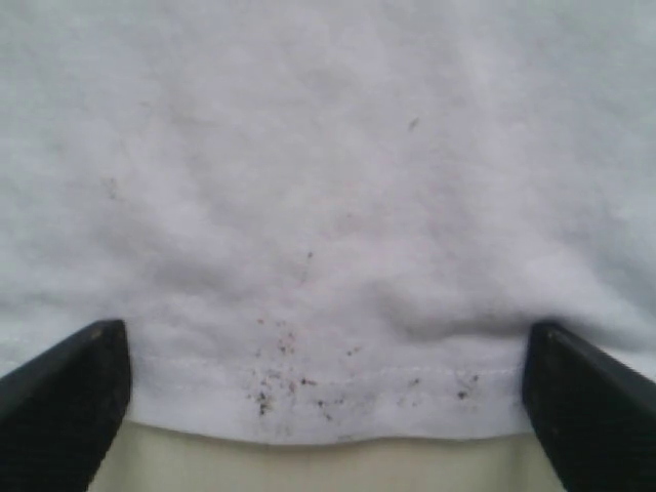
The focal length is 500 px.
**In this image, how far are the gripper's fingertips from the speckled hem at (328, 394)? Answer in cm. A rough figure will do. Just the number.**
1

